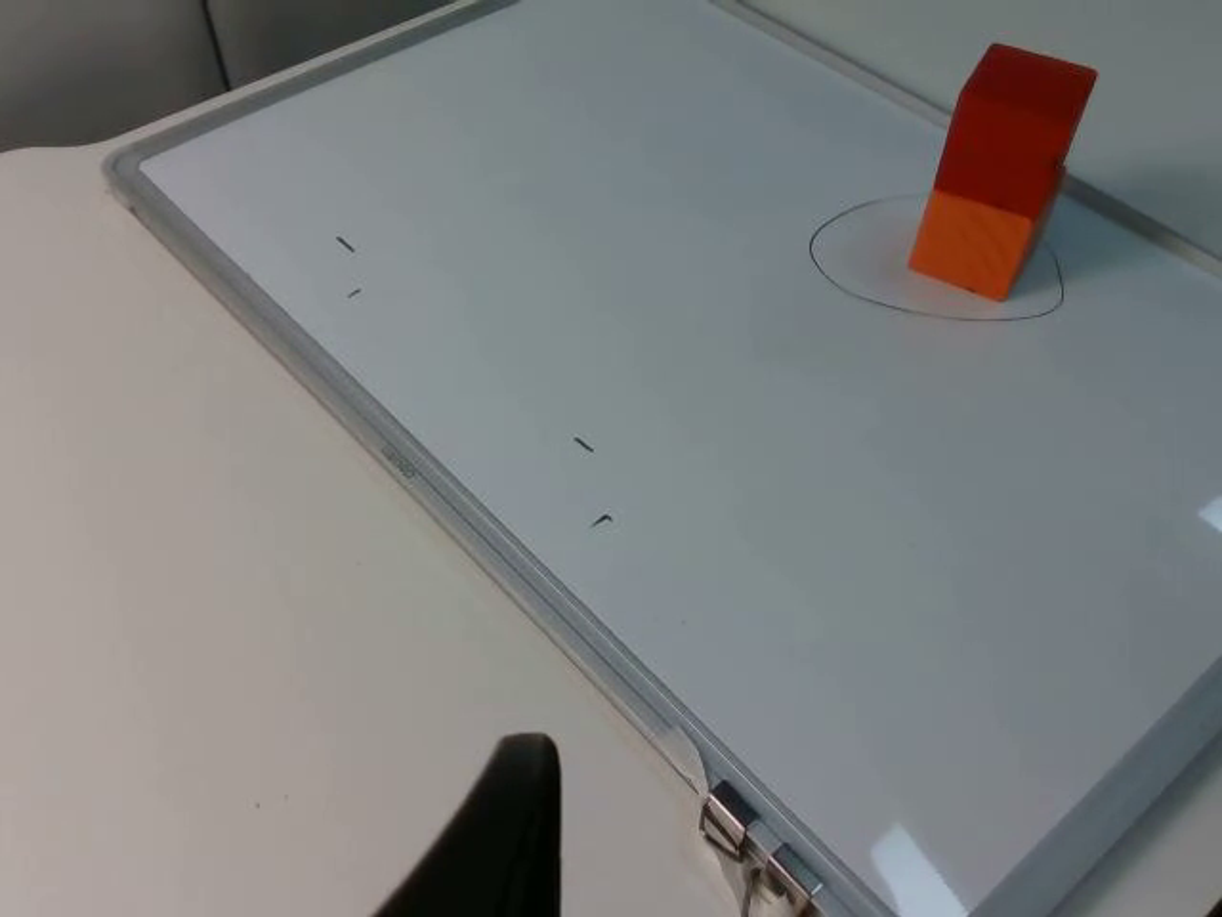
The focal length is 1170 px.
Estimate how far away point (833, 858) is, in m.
0.394
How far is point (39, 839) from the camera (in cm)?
40.8
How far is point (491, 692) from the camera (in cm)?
44.2
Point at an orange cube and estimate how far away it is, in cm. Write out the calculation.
Location: (978, 241)
Edges: (958, 289), (1038, 54)
Size in pixels = sqrt((1038 - 958)^2 + (289 - 54)^2) = 248 px
True size ≈ 11.1 cm
Depth = focal length * true size / size in pixels = 1170 * 11.1 / 248 = 52.4 cm
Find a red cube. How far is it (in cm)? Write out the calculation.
Location: (1020, 119)
Edges: (957, 286), (1038, 54)
Size in pixels = sqrt((1038 - 957)^2 + (286 - 54)^2) = 246 px
True size ≈ 11.0 cm
Depth = focal length * true size / size in pixels = 1170 * 11.0 / 246 = 52.3 cm
